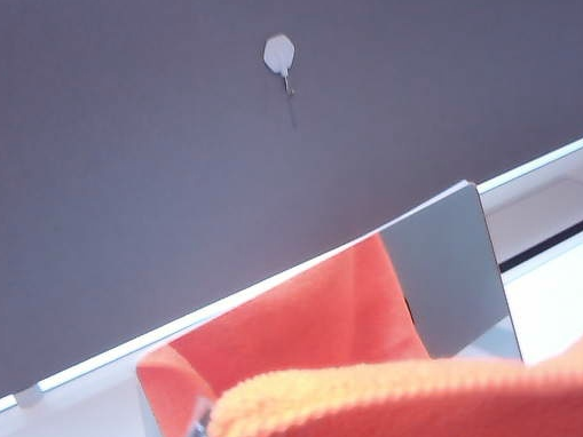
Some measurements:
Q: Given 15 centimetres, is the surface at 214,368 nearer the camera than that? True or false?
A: False
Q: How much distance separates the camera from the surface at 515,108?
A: 66.5 centimetres
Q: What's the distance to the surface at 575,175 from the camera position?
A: 70.3 centimetres
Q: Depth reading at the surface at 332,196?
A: 57.1 centimetres
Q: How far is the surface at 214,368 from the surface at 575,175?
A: 65.0 centimetres
